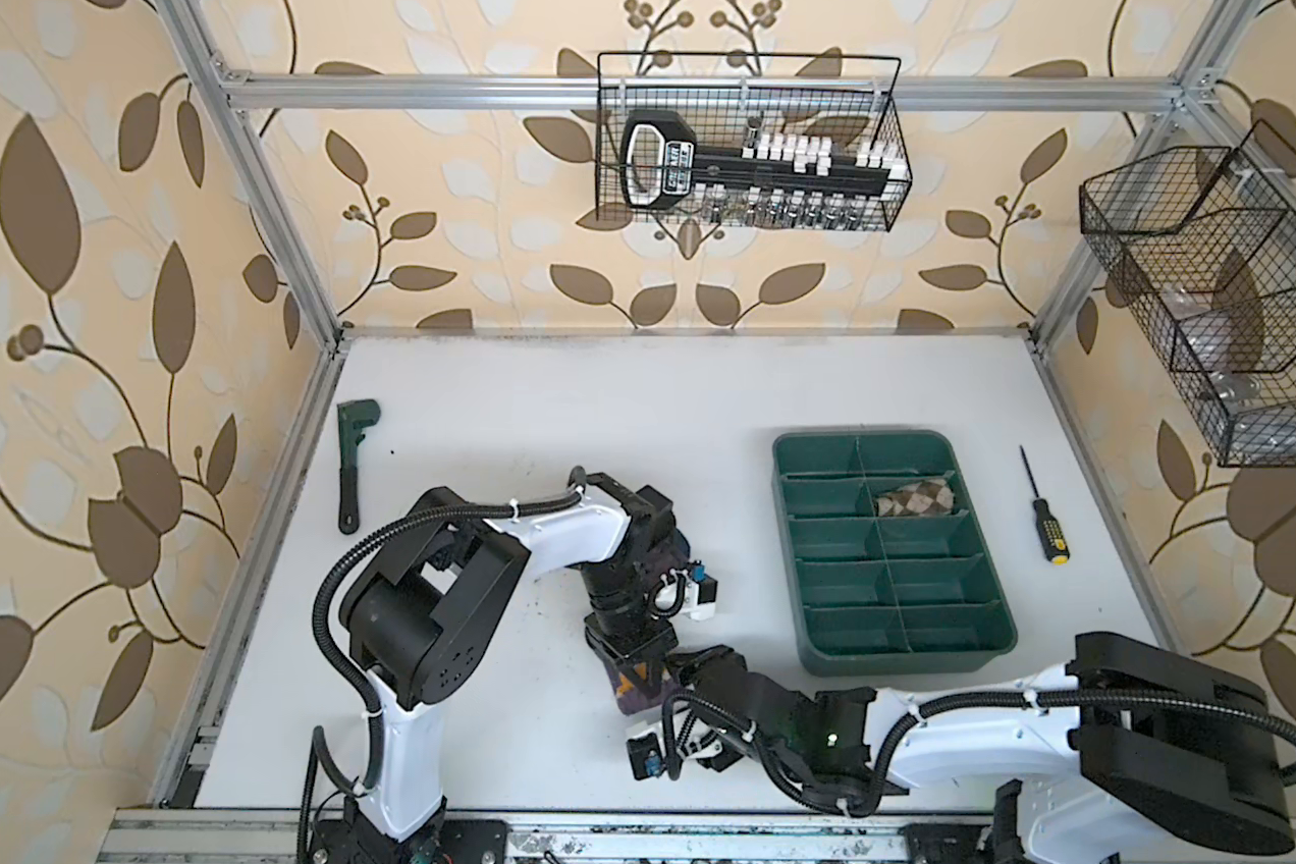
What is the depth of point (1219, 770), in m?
0.431
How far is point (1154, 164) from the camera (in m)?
0.836
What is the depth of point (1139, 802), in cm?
42.7
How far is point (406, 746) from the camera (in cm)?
57.0
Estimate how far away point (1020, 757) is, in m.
0.488
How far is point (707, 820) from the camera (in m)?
0.780
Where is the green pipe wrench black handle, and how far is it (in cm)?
(355, 416), 110.5 cm
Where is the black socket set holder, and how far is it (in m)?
(769, 180), 0.844 m
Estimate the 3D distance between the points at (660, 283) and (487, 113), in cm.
36.0
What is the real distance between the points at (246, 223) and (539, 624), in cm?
69.2
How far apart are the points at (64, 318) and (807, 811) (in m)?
0.805
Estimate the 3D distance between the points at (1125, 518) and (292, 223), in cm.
127.3
